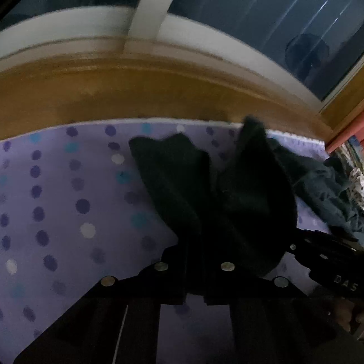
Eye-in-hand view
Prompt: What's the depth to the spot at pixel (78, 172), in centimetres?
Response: 13.3 centimetres

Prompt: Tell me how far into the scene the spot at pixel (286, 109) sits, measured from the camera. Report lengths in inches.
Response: 10.7 inches

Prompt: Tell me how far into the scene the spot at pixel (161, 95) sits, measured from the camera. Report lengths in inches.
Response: 6.8 inches

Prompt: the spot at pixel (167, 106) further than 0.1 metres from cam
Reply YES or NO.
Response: YES

